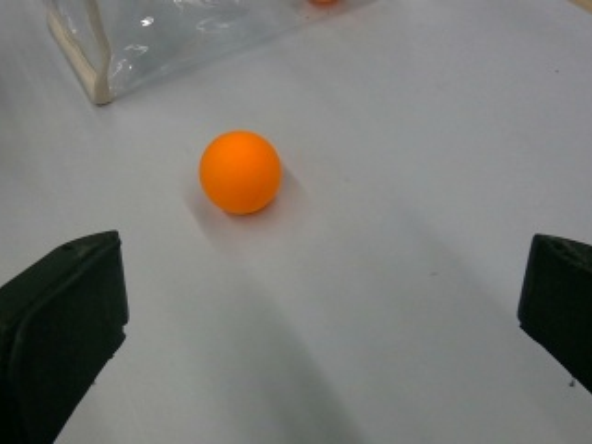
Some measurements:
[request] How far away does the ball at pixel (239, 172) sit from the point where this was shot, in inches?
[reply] 7.0 inches.
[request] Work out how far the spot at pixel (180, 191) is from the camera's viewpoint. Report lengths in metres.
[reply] 0.213 metres.
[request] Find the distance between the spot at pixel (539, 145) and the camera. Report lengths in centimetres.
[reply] 22.9 centimetres.
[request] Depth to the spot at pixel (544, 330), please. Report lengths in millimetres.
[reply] 83 millimetres.
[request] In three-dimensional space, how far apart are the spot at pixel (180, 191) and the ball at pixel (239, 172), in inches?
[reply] 2.0 inches.
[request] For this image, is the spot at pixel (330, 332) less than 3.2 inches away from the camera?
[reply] No.
